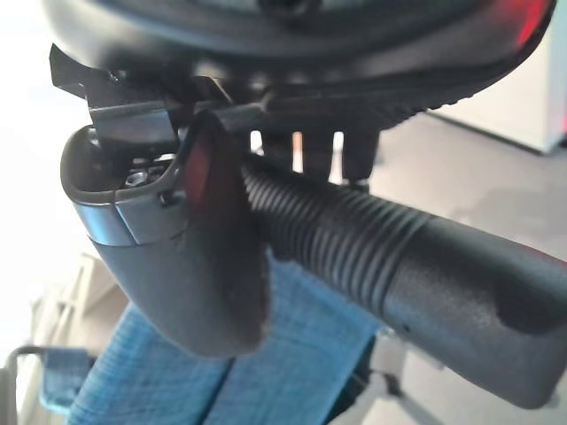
nearer the camera? the spot at (x=368, y=141) or the spot at (x=362, y=112) Answer: spot at (x=362, y=112)
Estimate the camera's range to the spot at (x=367, y=219). (in centimetres) Answer: 6.7
What's the range from the camera to the spot at (x=386, y=217)? (in centimetres) Answer: 6.5
Please tell me the depth of the spot at (x=257, y=112) as seen from the camera. (in centimetres) Answer: 6.6
What distance separates the spot at (x=413, y=312) from the camera? (in centimetres) Answer: 5.9
what is distance between the spot at (x=362, y=112) and the spot at (x=368, y=141)
(in centimetres) Answer: 4.4
Has the spot at (x=227, y=251) got more than 5 cm of space between it and the camera? Answer: yep
